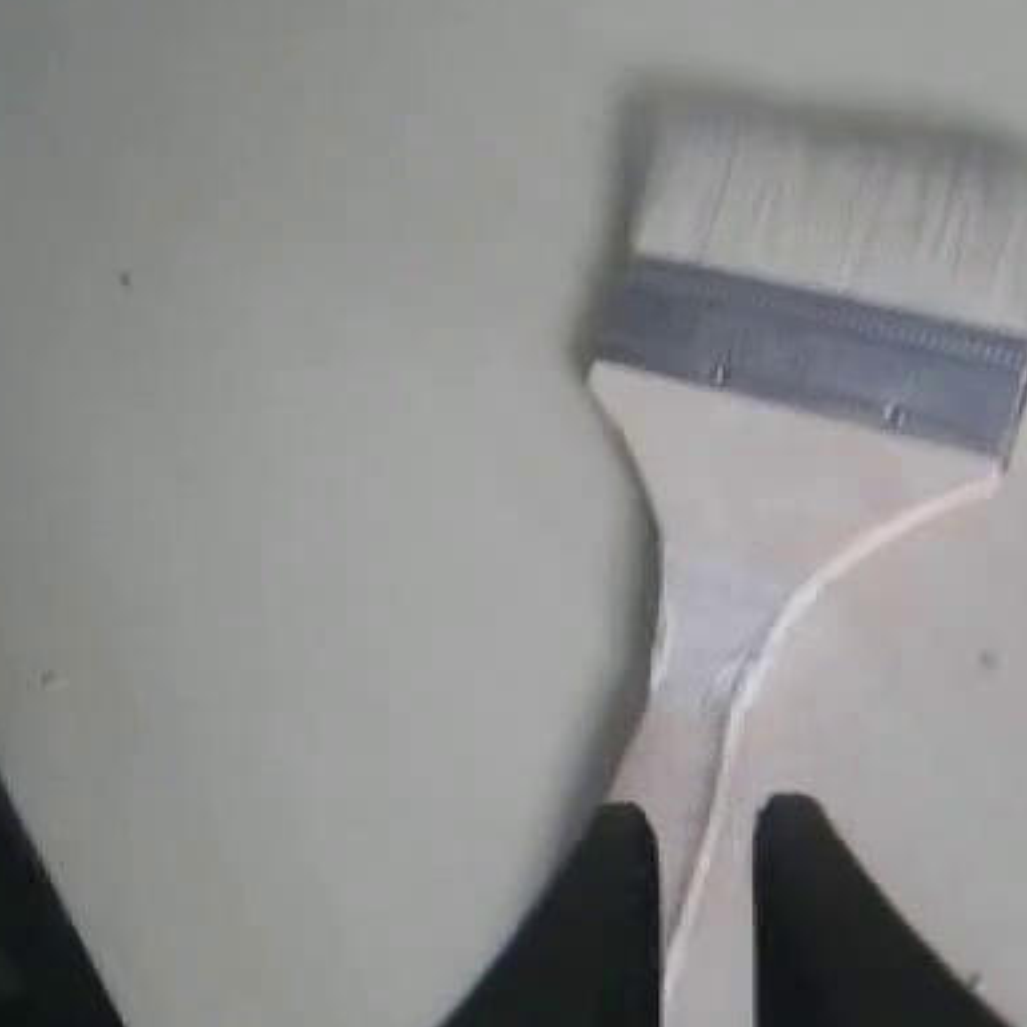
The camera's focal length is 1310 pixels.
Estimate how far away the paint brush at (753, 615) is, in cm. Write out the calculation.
Physical span ≈ 18.6 cm
Opposite edges: (666, 935), (889, 124)
Span in the image = √((889 − 666)² + (935 − 124)²) = 841 px
Depth = focal length × physical span ÷ span in the image = 1310 × 18.6 ÷ 841 = 29.0 cm
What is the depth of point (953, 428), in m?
0.274
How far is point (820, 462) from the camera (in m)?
0.280
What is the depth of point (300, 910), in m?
0.296
